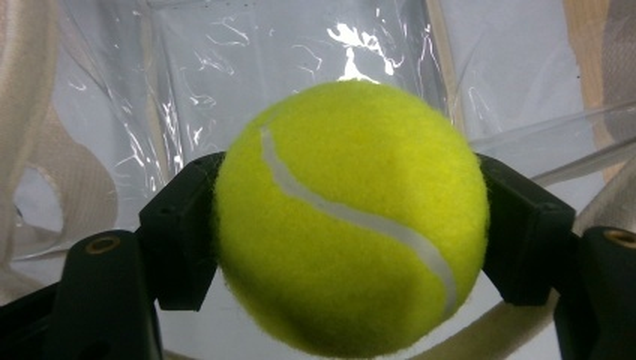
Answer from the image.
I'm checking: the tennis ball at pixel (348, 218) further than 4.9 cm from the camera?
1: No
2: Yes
2
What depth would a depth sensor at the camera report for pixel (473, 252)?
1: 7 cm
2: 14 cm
1
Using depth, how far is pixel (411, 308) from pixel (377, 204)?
2 cm.
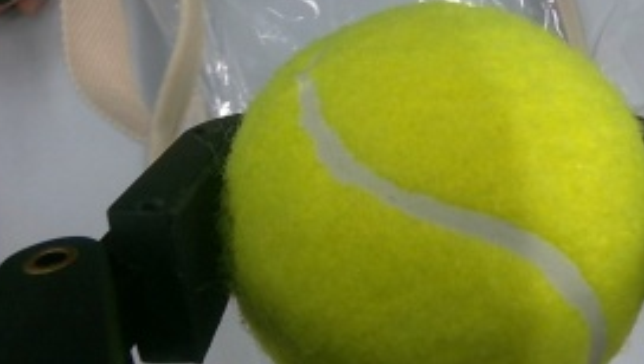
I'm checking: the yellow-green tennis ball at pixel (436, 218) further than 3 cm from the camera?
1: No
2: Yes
2
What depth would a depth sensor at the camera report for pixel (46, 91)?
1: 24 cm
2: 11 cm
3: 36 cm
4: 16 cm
3
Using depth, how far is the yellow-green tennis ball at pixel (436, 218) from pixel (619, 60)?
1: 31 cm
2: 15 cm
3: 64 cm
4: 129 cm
1
